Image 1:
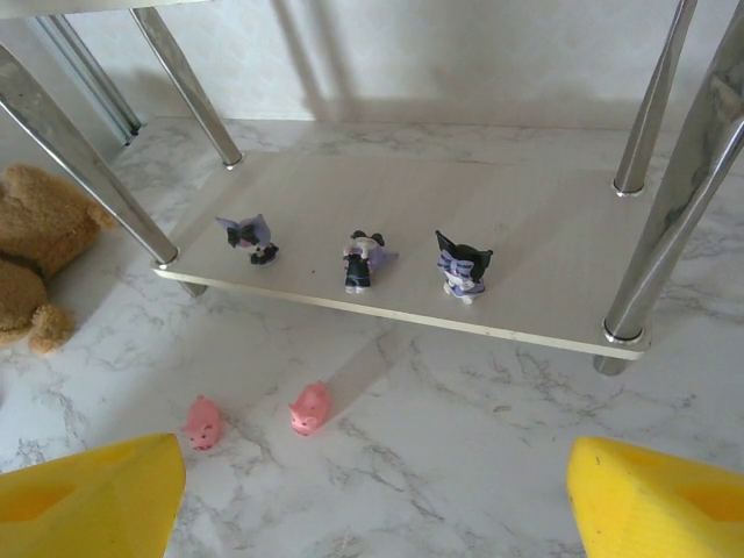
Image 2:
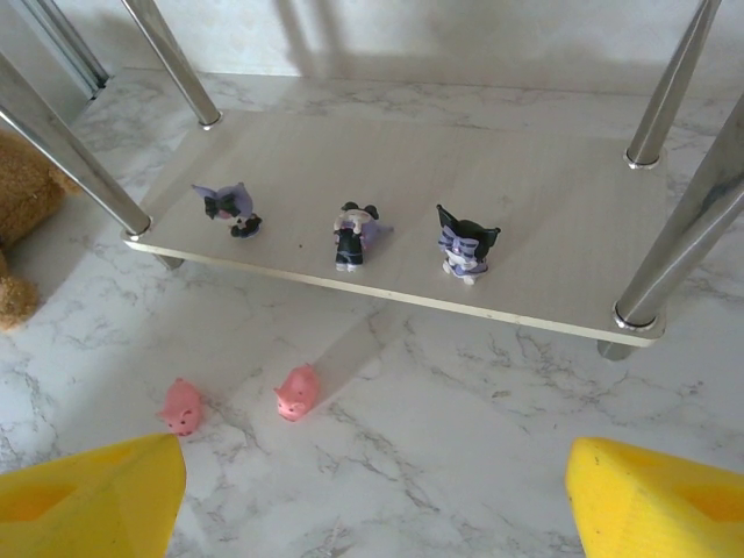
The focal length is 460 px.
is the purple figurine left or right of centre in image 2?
Left
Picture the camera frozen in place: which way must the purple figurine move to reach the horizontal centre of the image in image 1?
Right
